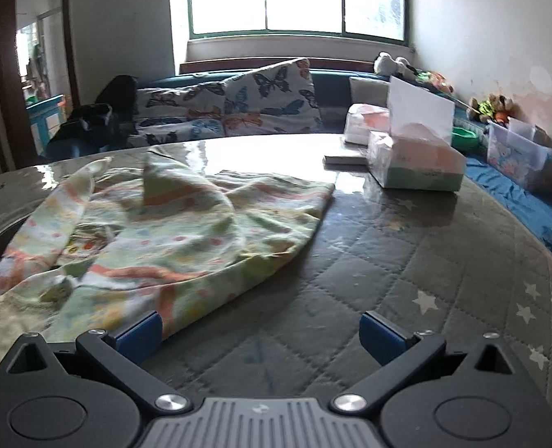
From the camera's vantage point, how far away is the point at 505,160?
1258 millimetres

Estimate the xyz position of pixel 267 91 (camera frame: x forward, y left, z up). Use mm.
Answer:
(1749, 47, 814)

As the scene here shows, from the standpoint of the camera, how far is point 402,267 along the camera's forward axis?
24.5 cm

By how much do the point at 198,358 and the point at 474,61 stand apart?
2.427 meters

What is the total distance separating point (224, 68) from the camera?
6.749 ft

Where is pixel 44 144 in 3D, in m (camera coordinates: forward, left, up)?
(2.573, 2.538, 0.934)

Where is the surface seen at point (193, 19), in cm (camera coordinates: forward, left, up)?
(221.0, 70.7, 185.0)

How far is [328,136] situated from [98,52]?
2013mm

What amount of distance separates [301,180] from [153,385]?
0.335 meters

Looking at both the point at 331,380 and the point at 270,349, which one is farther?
the point at 270,349

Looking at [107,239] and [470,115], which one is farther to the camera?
[470,115]

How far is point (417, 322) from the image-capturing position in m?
0.192

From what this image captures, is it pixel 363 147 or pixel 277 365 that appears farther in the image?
pixel 363 147

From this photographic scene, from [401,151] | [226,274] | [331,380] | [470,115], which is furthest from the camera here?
[470,115]

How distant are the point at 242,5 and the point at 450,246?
280.2 centimetres

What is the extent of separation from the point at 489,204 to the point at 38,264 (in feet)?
1.773

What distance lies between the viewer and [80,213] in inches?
12.55

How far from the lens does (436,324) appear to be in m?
0.190

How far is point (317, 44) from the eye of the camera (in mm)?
2331

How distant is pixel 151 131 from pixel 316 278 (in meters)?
1.687

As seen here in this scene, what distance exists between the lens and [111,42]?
162.0 cm

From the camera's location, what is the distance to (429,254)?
259 mm

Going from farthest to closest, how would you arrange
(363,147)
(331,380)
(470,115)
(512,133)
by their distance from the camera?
(470,115), (512,133), (363,147), (331,380)
